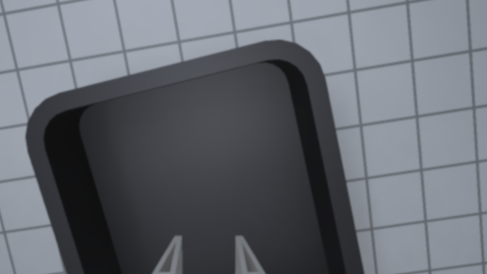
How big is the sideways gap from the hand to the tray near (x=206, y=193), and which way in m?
Left by 0.001 meters
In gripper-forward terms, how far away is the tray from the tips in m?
Roughly 0.067 meters
